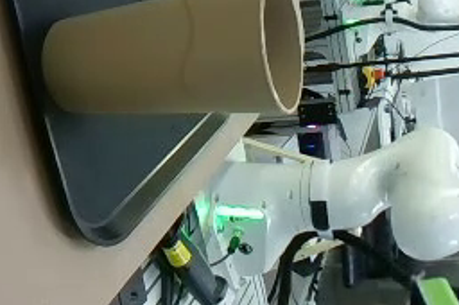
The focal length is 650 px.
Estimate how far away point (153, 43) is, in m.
0.382
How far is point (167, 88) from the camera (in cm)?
38.5
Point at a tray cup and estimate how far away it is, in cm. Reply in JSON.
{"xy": [169, 56], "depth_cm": 37.7}
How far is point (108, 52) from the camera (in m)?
0.394
